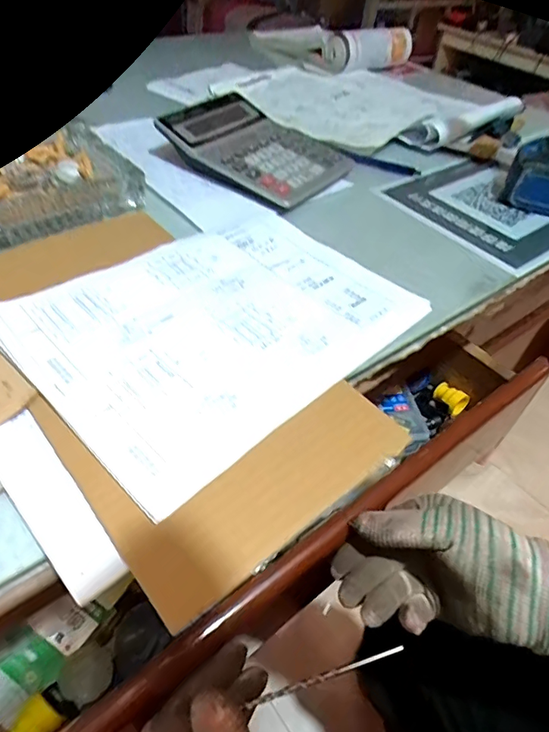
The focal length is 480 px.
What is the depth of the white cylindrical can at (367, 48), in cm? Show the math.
Edges: (321, 52), (412, 47)
Physical size: about 16.8 cm
Size in pixels = sqrt((412 - 321)^2 + (52 - 47)^2) = 91 px
Depth = focal length * physical size / size in pixels = 480 * 16.8 / 91 = 88.6 cm
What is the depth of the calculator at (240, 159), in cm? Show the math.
Edges: (176, 111), (321, 193)
Physical size: about 19.9 cm
Size in pixels = sqrt((321 - 176)^2 + (193 - 111)^2) = 167 px
Depth = focal length * physical size / size in pixels = 480 * 19.9 / 167 = 57.2 cm
